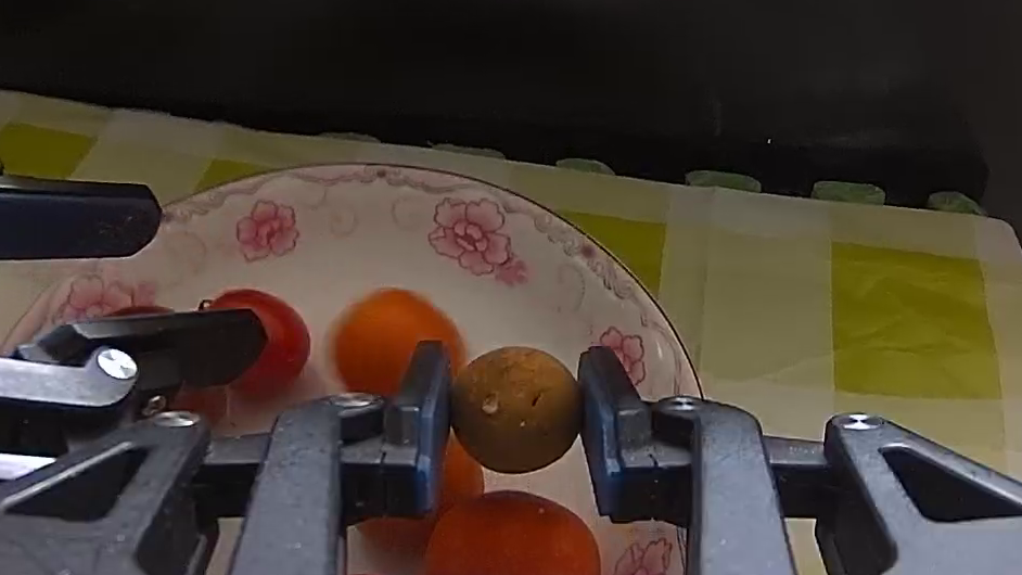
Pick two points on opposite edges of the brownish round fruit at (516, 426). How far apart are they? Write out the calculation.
True size ≈ 2.2 cm
Edges: (513, 346), (518, 474)
Size in the image = √((518 - 513)² + (474 - 346)²) = 128 px
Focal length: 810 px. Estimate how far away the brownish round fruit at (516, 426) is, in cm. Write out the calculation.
Distance = focal length × true size / size in the image = 810 × 2.2 / 128 = 13.9 cm
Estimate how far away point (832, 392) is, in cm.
21.4
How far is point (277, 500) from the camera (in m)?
0.074
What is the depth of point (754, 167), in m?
0.279
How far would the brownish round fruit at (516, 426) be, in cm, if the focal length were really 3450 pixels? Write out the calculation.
Distance = focal length × true size / size in the image = 3450 × 2.2 / 128 = 59.3 cm
